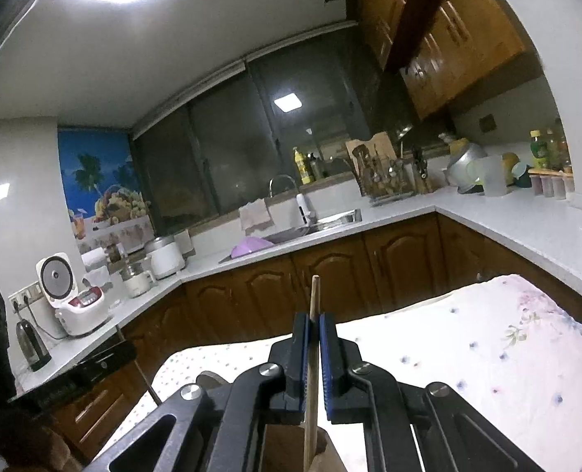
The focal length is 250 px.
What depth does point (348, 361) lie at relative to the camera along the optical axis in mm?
82

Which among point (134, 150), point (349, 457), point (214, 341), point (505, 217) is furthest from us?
point (134, 150)

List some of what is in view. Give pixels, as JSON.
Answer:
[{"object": "wooden chopstick", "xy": [315, 297]}, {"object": "rice cooker", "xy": [75, 301]}]

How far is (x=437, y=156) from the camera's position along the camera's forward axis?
1401 mm

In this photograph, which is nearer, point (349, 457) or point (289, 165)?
point (349, 457)

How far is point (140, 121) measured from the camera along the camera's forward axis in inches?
79.78

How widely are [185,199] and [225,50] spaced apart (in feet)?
4.34

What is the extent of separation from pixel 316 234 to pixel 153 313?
0.94 m

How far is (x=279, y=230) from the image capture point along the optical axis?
1.78 meters

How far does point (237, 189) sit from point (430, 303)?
1.80 metres

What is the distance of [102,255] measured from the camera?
4.718 ft

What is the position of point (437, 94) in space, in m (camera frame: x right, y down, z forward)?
(0.754, -0.775, 1.033)

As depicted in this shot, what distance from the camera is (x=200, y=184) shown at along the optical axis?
2065 mm

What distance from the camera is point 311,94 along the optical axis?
5.583 feet

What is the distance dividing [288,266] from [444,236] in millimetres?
748

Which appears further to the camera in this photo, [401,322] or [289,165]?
[289,165]

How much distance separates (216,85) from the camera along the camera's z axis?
6.090 ft

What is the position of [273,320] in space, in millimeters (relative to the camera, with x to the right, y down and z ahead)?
(-97, 458, 1324)
